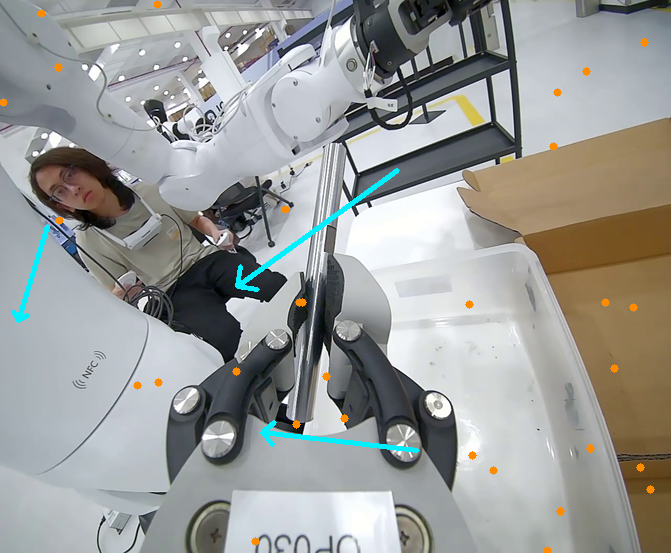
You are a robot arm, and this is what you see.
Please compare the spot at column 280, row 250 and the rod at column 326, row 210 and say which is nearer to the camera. The rod at column 326, row 210
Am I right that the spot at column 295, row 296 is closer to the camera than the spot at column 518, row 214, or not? Yes
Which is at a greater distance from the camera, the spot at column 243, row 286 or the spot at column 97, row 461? The spot at column 243, row 286
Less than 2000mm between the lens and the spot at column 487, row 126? Yes
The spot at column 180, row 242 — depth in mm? About 933mm
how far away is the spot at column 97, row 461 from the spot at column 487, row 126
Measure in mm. About 1734mm
